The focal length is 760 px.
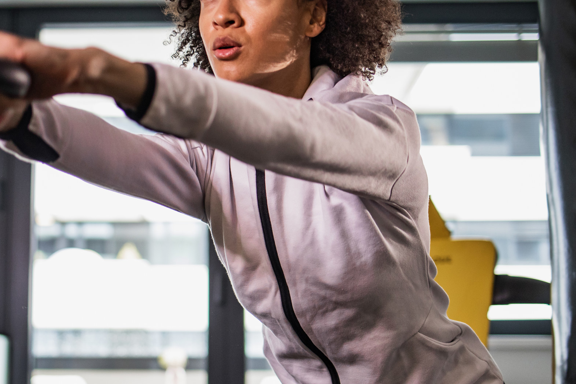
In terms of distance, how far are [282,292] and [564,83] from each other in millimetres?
468

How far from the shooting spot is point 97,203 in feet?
14.9

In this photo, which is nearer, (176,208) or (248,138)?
(248,138)

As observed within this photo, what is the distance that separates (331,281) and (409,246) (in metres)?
0.13

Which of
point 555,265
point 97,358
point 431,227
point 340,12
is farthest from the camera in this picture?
point 97,358

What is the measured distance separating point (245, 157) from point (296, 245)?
42cm

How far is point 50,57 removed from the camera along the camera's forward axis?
610mm

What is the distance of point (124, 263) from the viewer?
4515mm

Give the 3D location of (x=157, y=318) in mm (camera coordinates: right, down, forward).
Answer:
(-770, 746, 4392)

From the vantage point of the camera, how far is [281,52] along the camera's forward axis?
119cm

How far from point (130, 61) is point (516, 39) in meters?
3.32

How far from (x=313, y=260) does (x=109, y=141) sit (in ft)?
1.08

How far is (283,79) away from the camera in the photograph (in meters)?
1.23

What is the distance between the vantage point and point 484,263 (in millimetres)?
2380

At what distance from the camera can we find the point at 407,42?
3.60 meters

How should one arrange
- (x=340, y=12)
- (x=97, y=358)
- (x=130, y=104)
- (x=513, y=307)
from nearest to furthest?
(x=130, y=104) → (x=340, y=12) → (x=513, y=307) → (x=97, y=358)

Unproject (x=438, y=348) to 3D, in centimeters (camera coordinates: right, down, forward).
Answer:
(22, 23, 113)

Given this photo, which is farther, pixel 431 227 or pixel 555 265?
pixel 431 227

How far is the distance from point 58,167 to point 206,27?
0.39 m

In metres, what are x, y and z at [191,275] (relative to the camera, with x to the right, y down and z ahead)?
(-0.58, 0.50, 4.53)

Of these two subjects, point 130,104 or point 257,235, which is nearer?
point 130,104

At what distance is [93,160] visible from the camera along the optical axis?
3.08ft

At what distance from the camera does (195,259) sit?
451 centimetres
